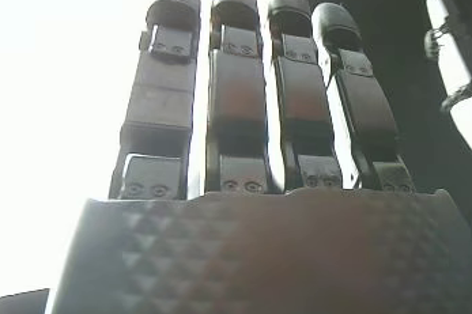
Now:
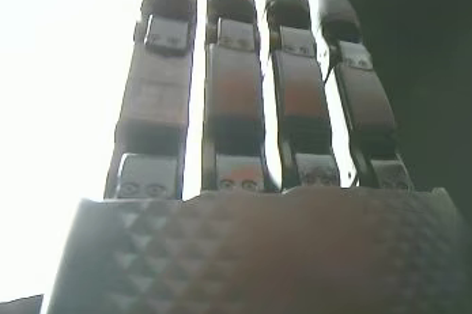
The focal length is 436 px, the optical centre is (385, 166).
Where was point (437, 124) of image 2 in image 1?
[428, 121]
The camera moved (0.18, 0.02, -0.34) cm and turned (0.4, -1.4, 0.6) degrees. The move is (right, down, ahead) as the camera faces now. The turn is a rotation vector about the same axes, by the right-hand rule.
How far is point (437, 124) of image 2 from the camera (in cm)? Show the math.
In image 1: (428, 121)
Lens distortion: small
Without the rotation = (428, 121) rotated by (-0.4, 1.4, -0.6) degrees = (438, 123)
Shift in x = 438 - 437 = 1 px, too small to triangulate
Depth ≈ 74.5 cm
